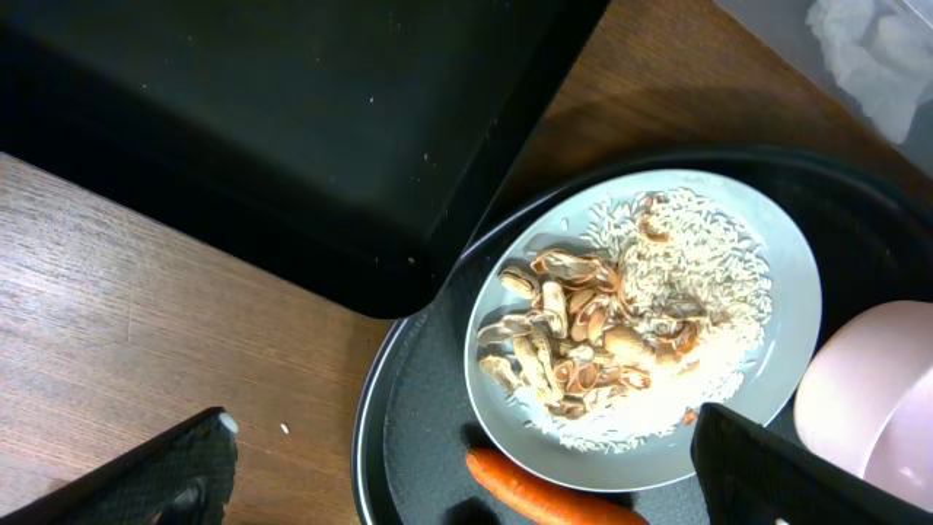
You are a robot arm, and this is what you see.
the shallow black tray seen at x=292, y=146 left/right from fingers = 8.0 centimeters to the left
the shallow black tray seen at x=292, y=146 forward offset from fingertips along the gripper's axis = 14.7 centimeters
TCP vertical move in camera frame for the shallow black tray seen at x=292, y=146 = Up
